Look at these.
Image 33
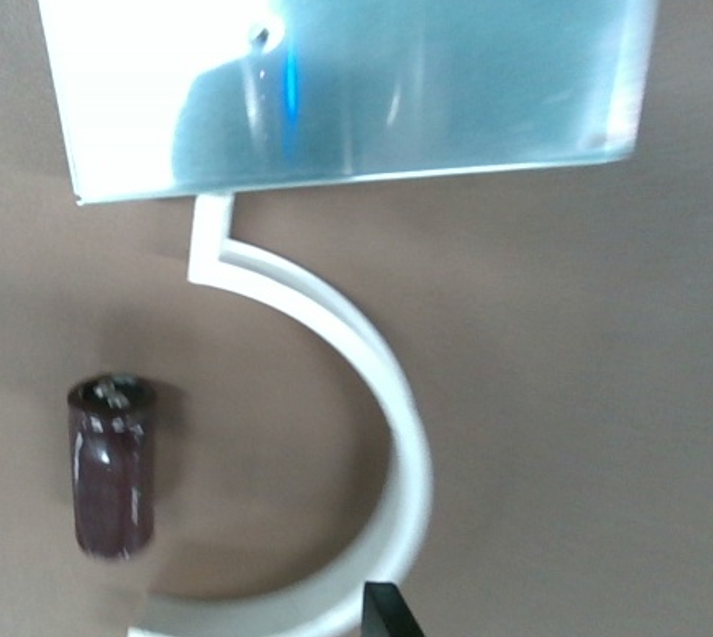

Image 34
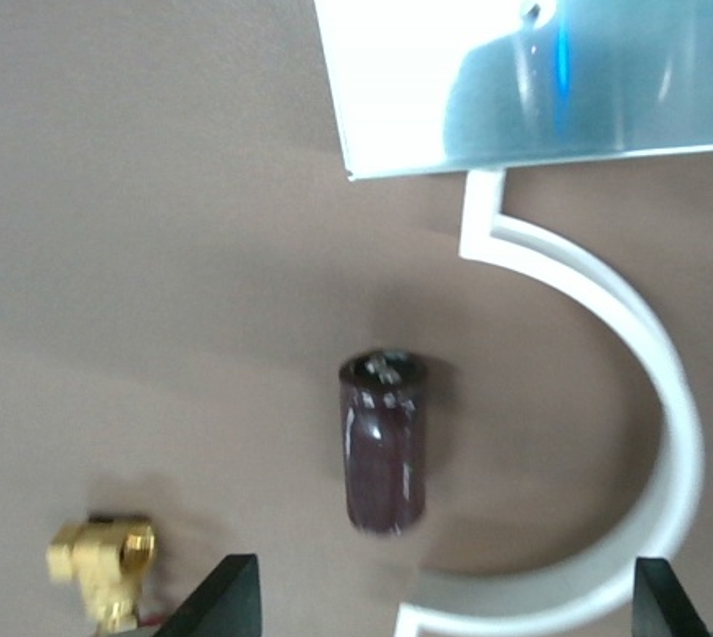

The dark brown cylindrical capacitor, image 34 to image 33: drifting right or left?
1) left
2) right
1
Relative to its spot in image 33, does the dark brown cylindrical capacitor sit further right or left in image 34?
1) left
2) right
2
